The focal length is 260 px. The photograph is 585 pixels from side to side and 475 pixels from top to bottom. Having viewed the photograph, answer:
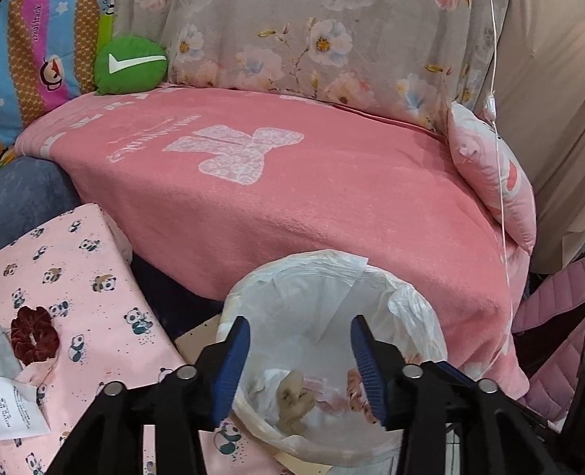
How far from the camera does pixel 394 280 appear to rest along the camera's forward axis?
0.311 meters

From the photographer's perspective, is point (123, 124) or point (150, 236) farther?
point (123, 124)

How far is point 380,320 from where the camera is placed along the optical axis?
12.96 inches

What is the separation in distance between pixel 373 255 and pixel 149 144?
1.500ft

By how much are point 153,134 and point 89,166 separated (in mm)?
160

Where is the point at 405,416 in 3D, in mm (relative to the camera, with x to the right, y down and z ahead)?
(34, 55, 62)

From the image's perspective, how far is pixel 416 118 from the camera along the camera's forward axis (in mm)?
760

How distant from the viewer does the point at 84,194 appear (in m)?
0.488

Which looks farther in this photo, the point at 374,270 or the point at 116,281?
the point at 374,270

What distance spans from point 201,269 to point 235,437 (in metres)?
0.308

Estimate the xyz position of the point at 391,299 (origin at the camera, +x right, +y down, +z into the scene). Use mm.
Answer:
(121, 76, 301)

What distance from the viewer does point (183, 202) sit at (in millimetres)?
377

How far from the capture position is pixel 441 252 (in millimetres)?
343

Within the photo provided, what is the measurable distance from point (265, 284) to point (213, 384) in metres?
0.225

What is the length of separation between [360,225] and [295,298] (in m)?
0.136

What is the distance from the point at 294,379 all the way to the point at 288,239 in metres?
0.216

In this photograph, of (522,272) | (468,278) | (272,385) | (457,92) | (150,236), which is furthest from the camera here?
(457,92)

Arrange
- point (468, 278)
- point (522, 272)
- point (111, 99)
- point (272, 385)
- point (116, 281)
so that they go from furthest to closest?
1. point (111, 99)
2. point (522, 272)
3. point (272, 385)
4. point (468, 278)
5. point (116, 281)

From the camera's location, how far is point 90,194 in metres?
0.467

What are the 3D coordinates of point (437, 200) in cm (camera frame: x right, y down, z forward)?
(27.7, -7.5, 44.9)

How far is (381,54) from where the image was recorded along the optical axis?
2.142 ft

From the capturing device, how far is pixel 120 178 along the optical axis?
39.4cm
